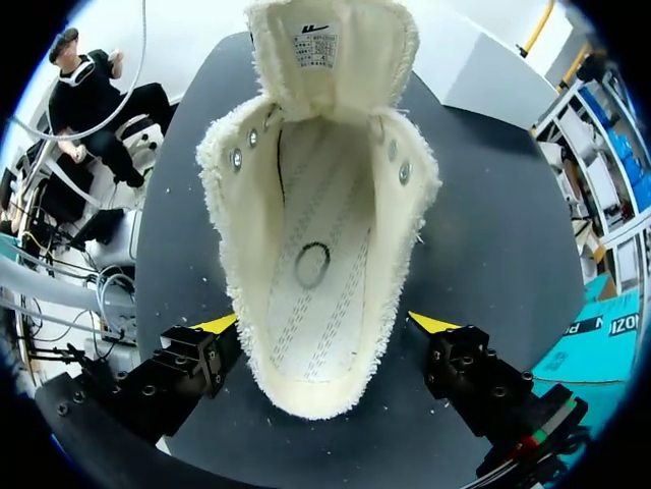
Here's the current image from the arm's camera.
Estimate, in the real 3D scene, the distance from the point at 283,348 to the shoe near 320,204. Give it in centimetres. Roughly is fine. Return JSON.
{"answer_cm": 11}
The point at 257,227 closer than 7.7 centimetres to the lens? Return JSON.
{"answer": false}
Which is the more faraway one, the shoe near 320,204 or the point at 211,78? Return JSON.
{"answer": "point at 211,78"}
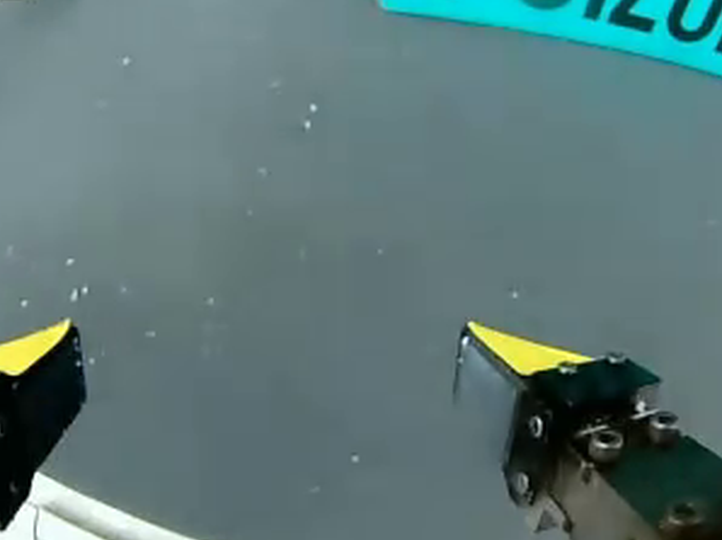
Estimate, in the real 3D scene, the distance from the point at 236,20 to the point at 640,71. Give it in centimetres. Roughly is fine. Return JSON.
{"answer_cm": 34}
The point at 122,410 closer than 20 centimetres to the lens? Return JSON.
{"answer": false}
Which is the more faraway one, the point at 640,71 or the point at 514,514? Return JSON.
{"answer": "point at 640,71"}
